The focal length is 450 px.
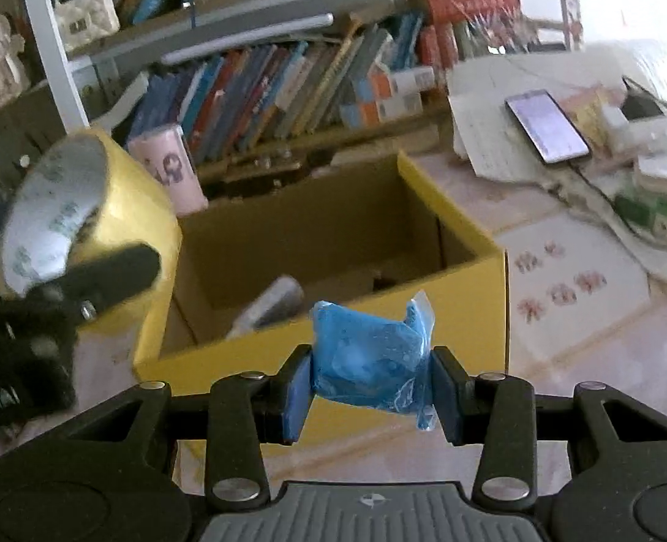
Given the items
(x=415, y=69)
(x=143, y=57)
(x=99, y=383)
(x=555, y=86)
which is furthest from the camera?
(x=143, y=57)

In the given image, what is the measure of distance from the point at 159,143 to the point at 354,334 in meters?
0.551

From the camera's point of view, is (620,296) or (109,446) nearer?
(109,446)

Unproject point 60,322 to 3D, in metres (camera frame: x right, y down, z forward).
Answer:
(-0.079, 0.016, 0.116)

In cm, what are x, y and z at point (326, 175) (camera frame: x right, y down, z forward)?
(-0.8, -9.2, 43.5)

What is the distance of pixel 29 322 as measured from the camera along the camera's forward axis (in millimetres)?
108

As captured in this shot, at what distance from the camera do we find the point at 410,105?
791mm

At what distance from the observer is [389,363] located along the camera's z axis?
13.1 cm

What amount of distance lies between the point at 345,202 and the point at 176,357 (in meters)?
0.253

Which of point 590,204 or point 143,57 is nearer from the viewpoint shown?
point 590,204

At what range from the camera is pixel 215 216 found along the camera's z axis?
1.425 ft

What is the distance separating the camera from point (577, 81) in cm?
60.0

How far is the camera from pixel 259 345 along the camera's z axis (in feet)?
0.845

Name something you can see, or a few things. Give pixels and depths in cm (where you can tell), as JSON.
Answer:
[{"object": "small crumpled blue packet", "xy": [365, 362], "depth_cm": 13.2}, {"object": "roll", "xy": [81, 227]}, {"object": "phone", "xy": [549, 126], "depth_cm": 56.8}, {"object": "table", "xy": [620, 331], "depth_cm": 32.7}, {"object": "open yellow cardboard box", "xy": [362, 233], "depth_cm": 47.1}, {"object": "pink cup", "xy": [169, 169], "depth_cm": 60.7}]

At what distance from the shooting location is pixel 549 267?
41.9cm

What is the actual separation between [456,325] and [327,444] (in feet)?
0.420

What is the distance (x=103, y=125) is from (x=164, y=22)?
0.210 metres

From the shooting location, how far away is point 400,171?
438mm
